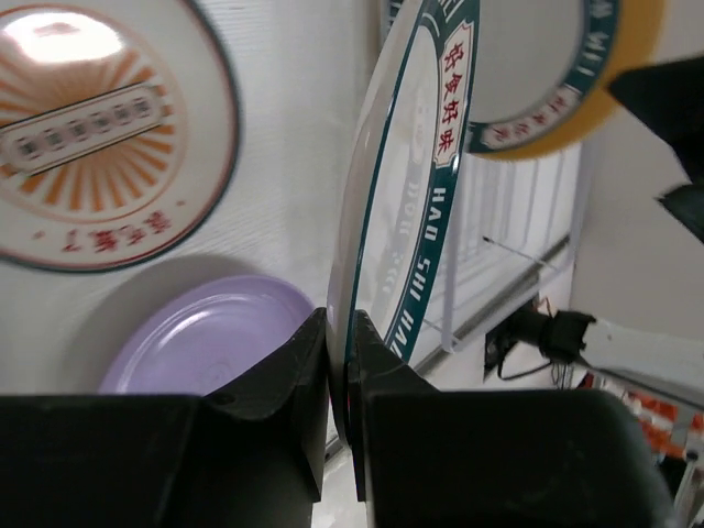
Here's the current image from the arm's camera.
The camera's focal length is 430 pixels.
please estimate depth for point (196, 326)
320 mm.
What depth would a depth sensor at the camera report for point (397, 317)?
226 mm.
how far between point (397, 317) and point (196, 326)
170 mm.
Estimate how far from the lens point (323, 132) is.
364 mm.
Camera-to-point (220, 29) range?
278 mm.
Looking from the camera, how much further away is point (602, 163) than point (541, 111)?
500 mm.
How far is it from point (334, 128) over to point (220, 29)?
122 mm.
